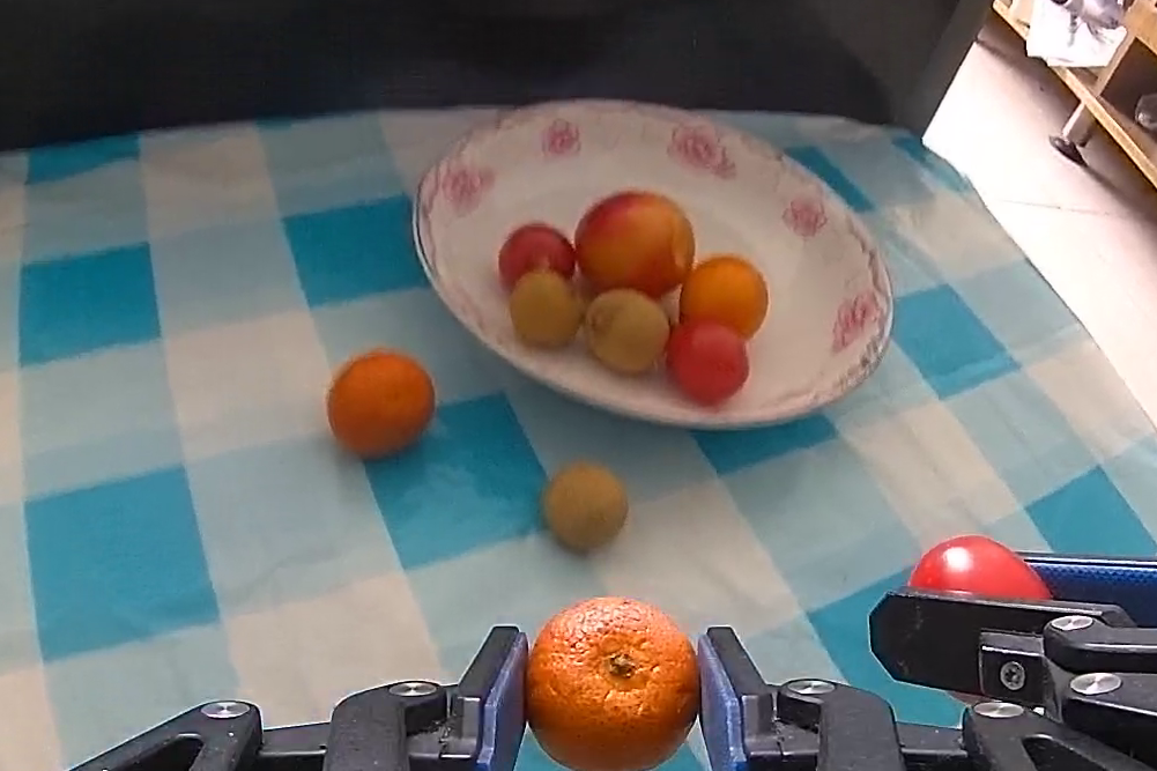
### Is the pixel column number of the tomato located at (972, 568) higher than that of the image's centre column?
Yes

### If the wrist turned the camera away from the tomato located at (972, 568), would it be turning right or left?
Left

